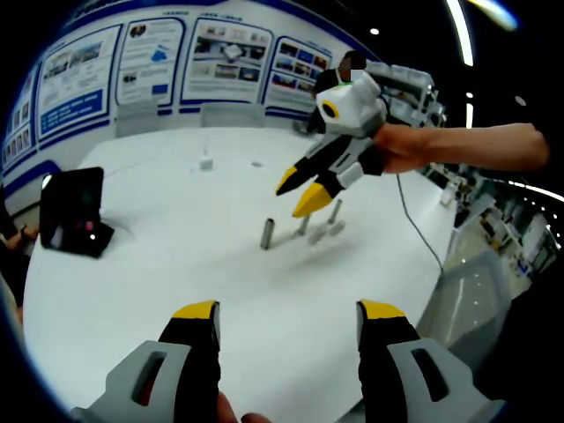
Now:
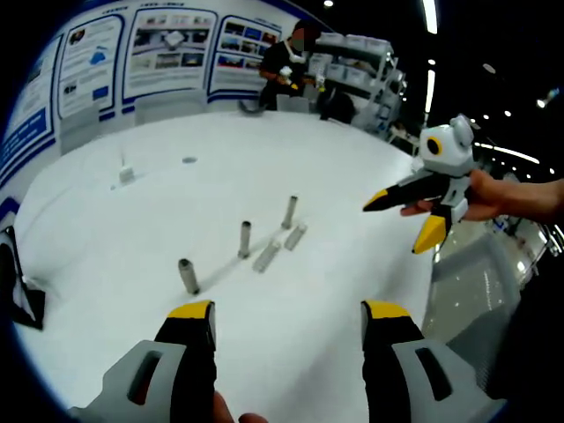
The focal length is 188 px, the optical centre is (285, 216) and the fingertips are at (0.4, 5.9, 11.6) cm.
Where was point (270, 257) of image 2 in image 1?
[318, 238]
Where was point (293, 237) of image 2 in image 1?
[335, 229]
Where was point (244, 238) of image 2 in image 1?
[304, 221]
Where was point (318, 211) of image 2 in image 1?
[359, 214]
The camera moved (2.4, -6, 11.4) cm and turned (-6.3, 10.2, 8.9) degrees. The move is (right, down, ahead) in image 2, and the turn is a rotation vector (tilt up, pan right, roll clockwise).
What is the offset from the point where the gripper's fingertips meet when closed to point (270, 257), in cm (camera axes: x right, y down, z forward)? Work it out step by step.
In image 1: (318, 238)
Lens distortion: small
Without the rotation = (318, 238) rotated by (6.3, -10.2, -8.9) degrees = (286, 214)
Parallax in y = 214 - 257 = -43 px
Pixels from centre = 214 - 216 = -2 px
Depth = (focal length × move down - pixels from centre × move ahead) / parallax = (188 × (-6) - (-2) × 11.4) / (-43) = (-1128 - (-22.8)) / (-43) = -1105.2 / (-43) = 25.7 cm
Right of the camera ≈ -2.0 cm
Down from the camera ≈ 5.8 cm
Offset = (right, down, depth) - fingertips = (-2.0, 5.8, 25.7) - (0.4, 5.9, 11.6) = (-2.4, -0.1, 14.1) cm
Would closing now pinch that exact spot? no
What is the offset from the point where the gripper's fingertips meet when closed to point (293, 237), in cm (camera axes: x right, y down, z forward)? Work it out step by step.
In image 1: (335, 229)
Lens distortion: small
Without the rotation = (335, 229) rotated by (6.3, -10.2, -8.9) degrees = (300, 203)
Parallax in y = 203 - 237 = -34 px
Pixels from centre = 203 - 216 = -13 px
Depth = (focal length × move down - pixels from centre × move ahead) / parallax = (188 × (-6) - (-13) × 11.4) / (-34) = (-1128 - (-148.2)) / (-34) = -979.8 / (-34) = 28.8 cm
Right of the camera ≈ 1.4 cm
Down from the camera ≈ 3.3 cm
Offset = (right, down, depth) - fingertips = (1.4, 3.3, 28.8) - (0.4, 5.9, 11.6) = (1.0, -2.6, 17.2) cm
Would closing now pinch that exact spot? no
